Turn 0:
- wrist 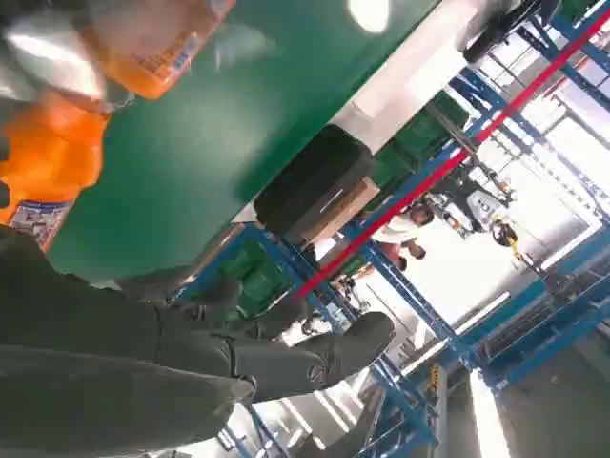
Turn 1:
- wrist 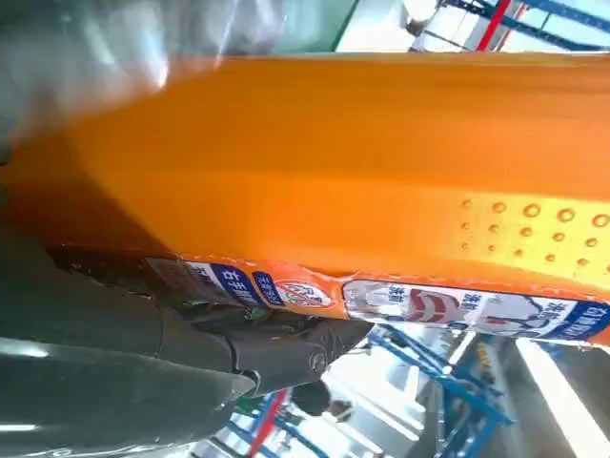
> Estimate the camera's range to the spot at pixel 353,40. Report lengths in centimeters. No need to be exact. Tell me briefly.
Somewhere near 78 centimeters.
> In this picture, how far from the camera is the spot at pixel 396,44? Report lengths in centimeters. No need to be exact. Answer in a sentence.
It's 113 centimeters away.
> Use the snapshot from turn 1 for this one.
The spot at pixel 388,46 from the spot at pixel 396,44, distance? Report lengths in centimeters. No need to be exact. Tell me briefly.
approx 9 centimeters
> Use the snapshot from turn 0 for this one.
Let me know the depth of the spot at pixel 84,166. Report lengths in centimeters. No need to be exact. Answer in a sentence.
It's about 33 centimeters away.
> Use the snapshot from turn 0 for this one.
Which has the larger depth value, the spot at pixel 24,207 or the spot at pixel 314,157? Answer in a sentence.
The spot at pixel 314,157 is the farther one.
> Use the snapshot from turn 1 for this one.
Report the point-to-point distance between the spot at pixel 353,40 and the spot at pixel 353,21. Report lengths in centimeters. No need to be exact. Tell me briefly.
Around 5 centimeters.
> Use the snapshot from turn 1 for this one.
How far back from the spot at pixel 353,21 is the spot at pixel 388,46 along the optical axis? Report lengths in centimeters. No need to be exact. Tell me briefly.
Looks like 32 centimeters.
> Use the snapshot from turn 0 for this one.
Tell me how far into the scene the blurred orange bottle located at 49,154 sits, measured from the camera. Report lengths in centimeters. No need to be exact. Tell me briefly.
30 centimeters or so.
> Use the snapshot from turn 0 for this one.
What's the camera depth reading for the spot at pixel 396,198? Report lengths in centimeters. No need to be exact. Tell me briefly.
About 264 centimeters.
